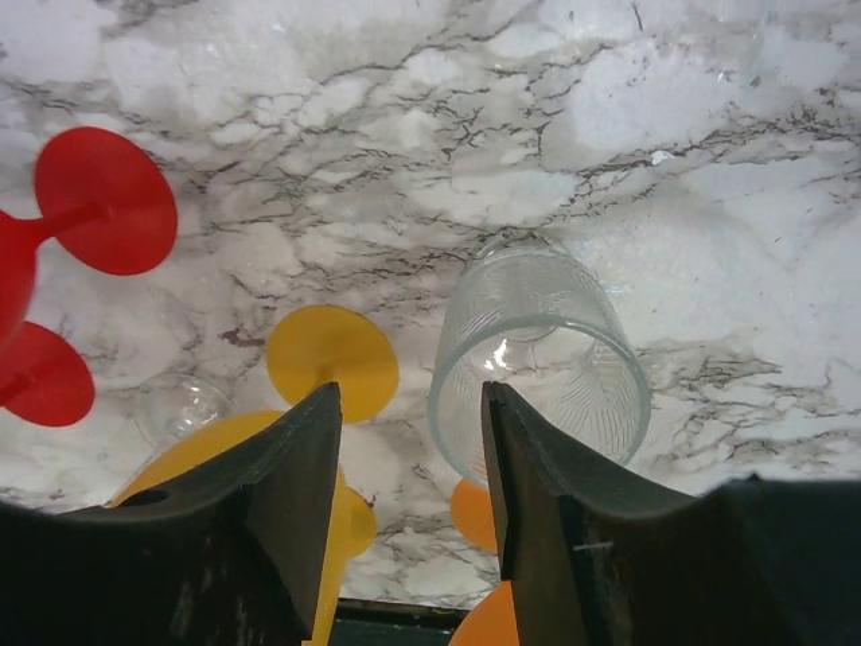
does the gripper need to shift right to line up with the thin red disc located at (90, 168)
no
how far ahead of the gripper tips is the thin red disc located at (90, 168) along its axis
I need it in centimeters.
14.3
